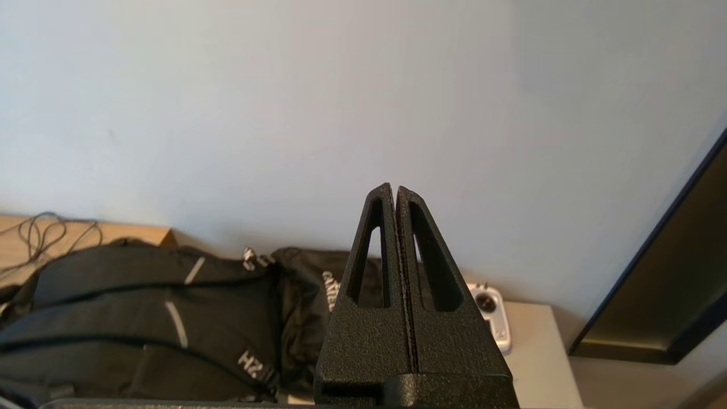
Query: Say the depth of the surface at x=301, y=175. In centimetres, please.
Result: 73.3
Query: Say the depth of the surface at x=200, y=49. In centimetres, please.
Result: 58.4
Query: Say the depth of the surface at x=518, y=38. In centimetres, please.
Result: 52.7
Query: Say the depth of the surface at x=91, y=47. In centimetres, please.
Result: 60.0
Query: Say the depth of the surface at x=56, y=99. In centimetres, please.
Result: 67.5
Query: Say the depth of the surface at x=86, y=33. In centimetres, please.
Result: 58.5
